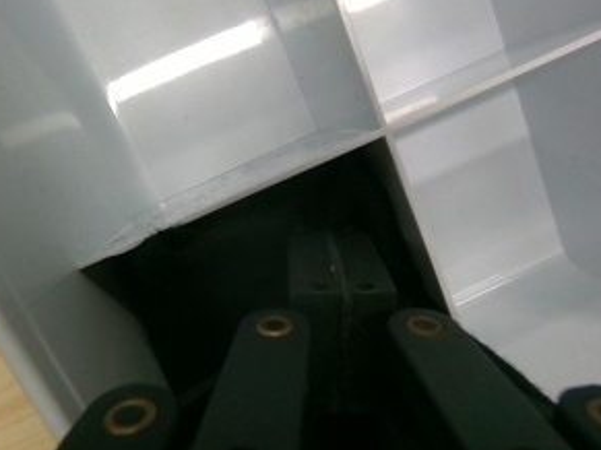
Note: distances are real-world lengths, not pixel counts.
How far is it from pixel (577, 358) over to pixel (451, 46)? 91 mm or so.
Pixel (577, 221): less than 300 mm from camera? yes
How far away does pixel (145, 153) sit from the point where this was shot? Roughly 122 mm.
Let me know whether pixel (432, 343) is farther from the camera than 30 mm. yes
pixel (23, 285) further than 40 mm from cam yes
closest to cam between pixel (65, 83) and pixel (451, 46)? Pretty sure it's pixel (65, 83).
Depth of pixel (577, 358) from the viewer? 115 mm, roughly.
